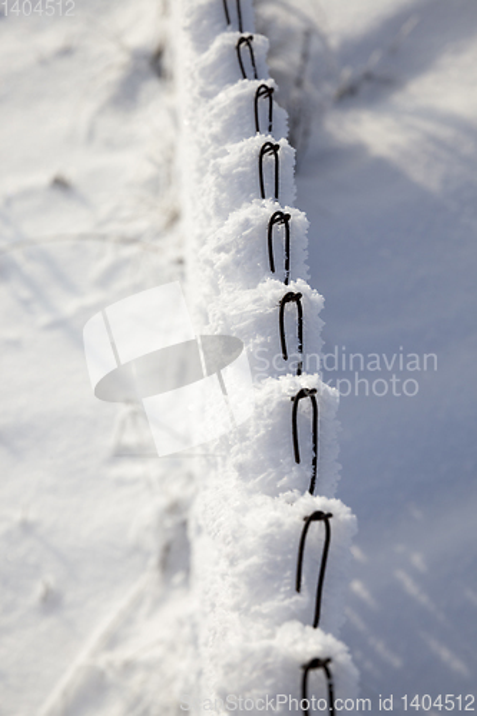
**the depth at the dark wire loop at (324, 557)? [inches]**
10.7 inches

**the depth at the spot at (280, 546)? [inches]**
11.0 inches

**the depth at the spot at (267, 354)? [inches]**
13.4 inches

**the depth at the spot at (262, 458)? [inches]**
12.4 inches

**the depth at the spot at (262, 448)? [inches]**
12.4 inches

